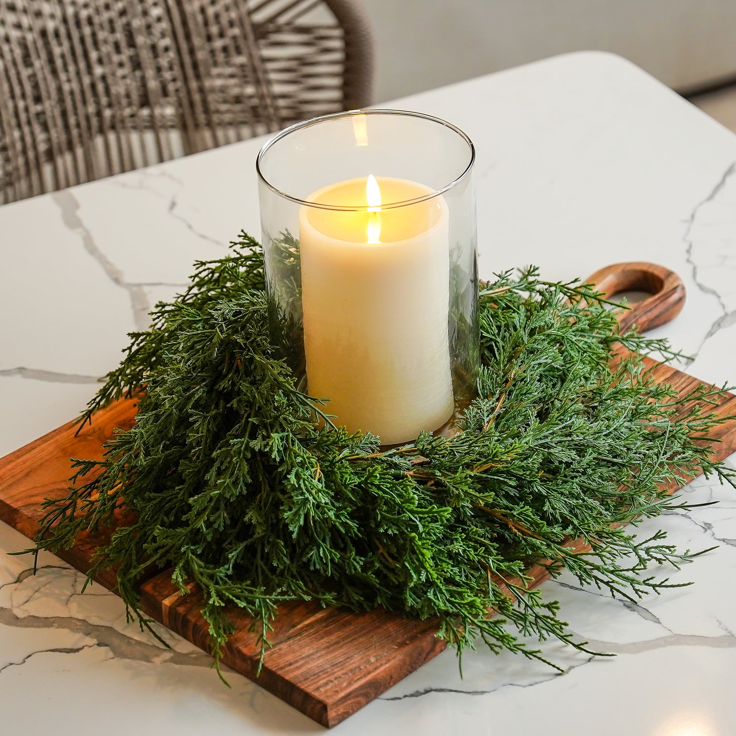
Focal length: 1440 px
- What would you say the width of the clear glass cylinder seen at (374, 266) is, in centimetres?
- 14 centimetres, roughly.
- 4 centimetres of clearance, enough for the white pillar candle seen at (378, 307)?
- no
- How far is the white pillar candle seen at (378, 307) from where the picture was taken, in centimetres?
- 95 centimetres.
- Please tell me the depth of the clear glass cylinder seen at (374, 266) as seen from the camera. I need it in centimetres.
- Maybe 94 centimetres.
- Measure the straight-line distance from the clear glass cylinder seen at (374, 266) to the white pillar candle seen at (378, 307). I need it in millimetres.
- The distance is about 30 millimetres.
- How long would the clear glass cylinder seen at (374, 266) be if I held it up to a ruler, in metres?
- Roughly 0.23 metres.
